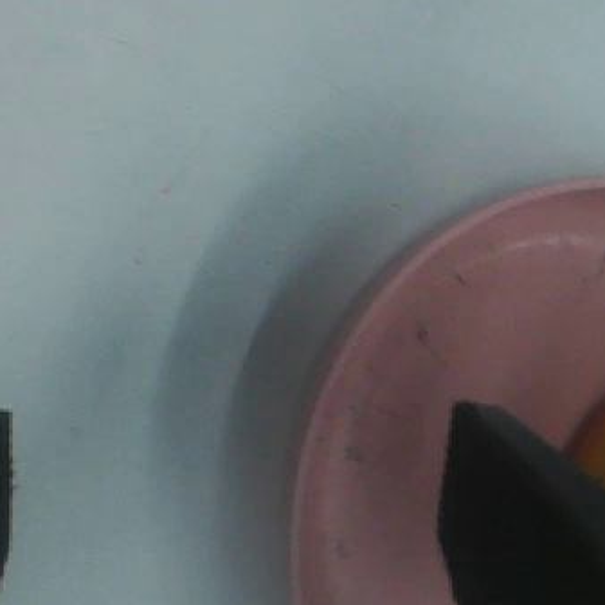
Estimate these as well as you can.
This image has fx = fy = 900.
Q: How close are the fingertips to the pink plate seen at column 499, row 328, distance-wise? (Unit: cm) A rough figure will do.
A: 17
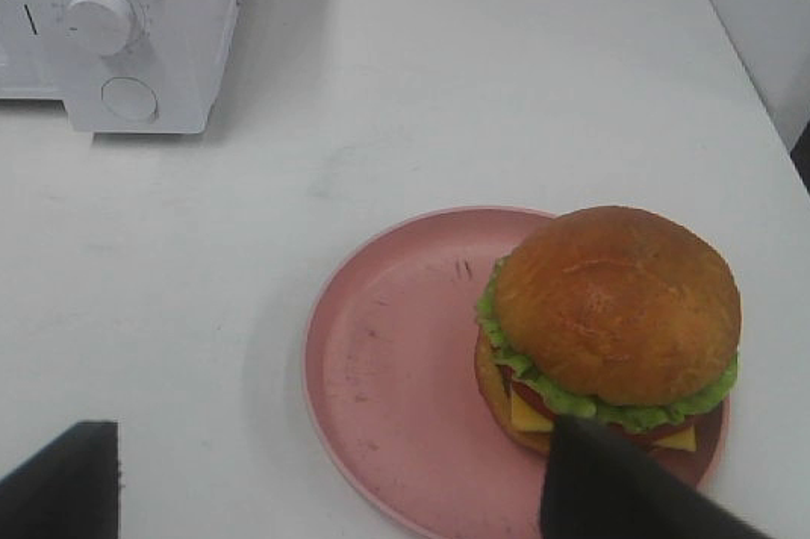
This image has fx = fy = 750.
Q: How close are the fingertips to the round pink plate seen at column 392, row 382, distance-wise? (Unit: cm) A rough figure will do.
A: 28
